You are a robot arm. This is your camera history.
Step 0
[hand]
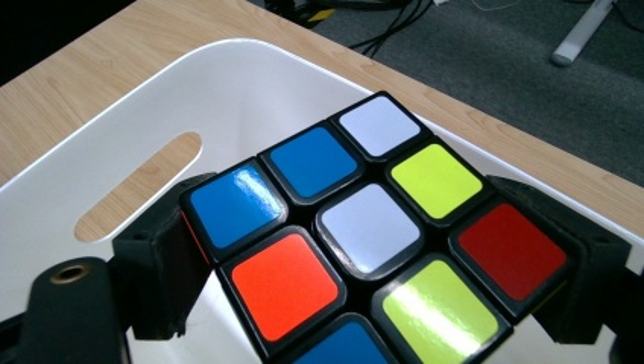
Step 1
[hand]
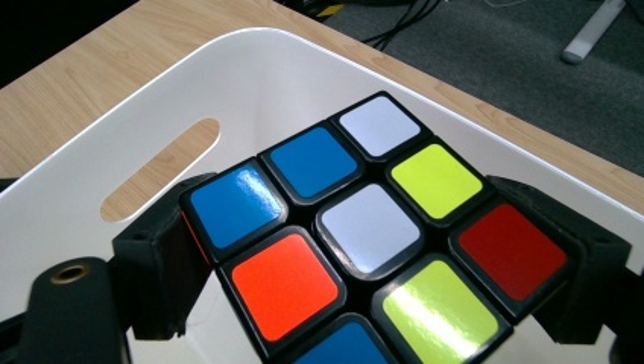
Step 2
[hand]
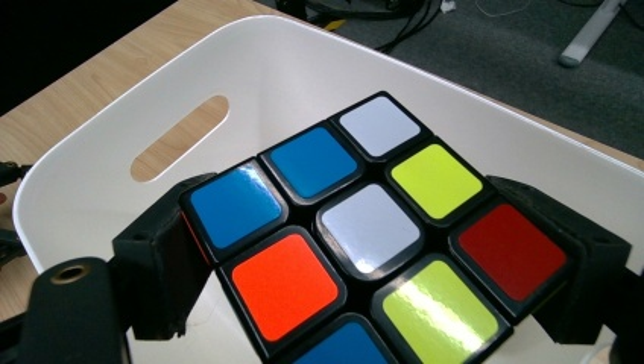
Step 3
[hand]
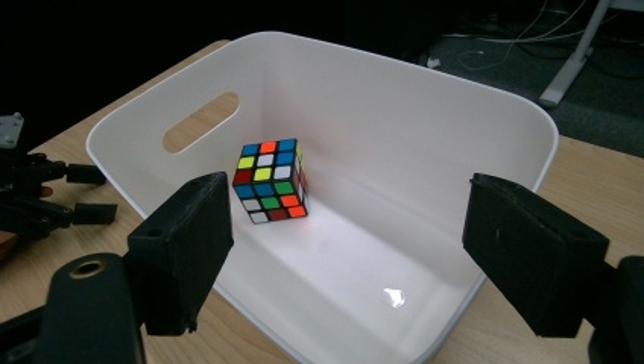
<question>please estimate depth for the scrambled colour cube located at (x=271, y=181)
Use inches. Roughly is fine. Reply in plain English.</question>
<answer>The scrambled colour cube located at (x=271, y=181) sits 11 inches from the camera.</answer>
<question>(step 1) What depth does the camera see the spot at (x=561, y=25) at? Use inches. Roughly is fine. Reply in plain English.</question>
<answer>The spot at (x=561, y=25) lies at roughly 50 inches from the camera.</answer>
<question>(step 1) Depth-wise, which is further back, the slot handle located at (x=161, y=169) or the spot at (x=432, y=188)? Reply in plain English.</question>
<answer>Of the two, the slot handle located at (x=161, y=169) and the spot at (x=432, y=188), the farther is the slot handle located at (x=161, y=169).</answer>
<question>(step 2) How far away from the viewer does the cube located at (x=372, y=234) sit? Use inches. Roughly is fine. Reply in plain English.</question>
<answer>The camera sees the cube located at (x=372, y=234) at a depth of 3 inches.</answer>
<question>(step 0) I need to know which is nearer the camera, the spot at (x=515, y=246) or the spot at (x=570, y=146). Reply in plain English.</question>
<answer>Of the two, the spot at (x=515, y=246) and the spot at (x=570, y=146), the one nearest the camera is the spot at (x=515, y=246).</answer>
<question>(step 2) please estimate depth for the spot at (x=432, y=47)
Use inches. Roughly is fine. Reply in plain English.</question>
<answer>The spot at (x=432, y=47) has a depth from the camera of 52 inches.</answer>
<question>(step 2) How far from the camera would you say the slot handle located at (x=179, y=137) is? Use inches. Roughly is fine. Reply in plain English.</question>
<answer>The camera is separated from the slot handle located at (x=179, y=137) by 14 inches.</answer>
